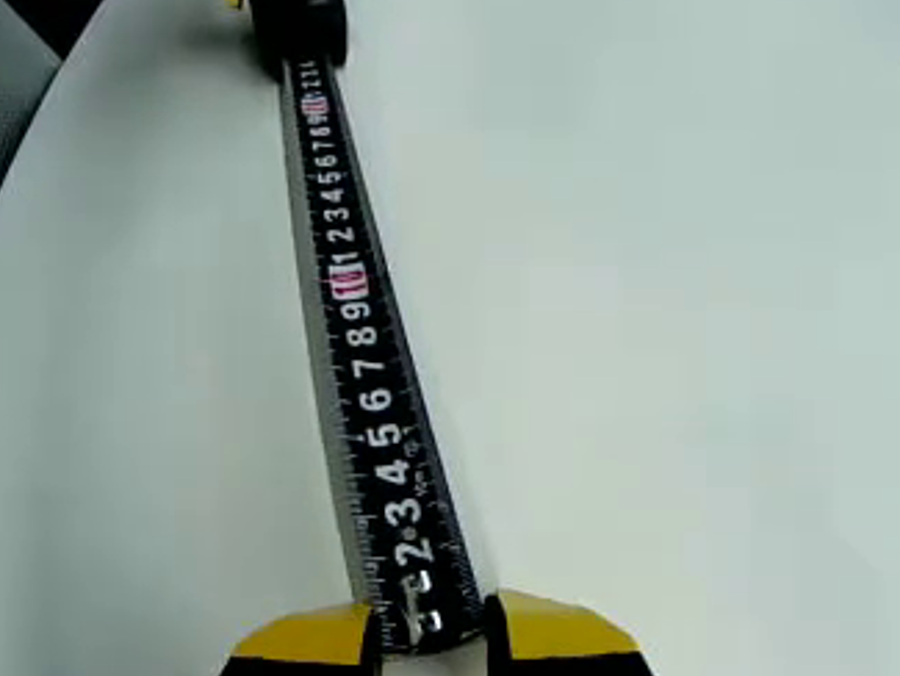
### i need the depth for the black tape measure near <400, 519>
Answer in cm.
12.6 centimeters

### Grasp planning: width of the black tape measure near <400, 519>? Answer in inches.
1.0 inches

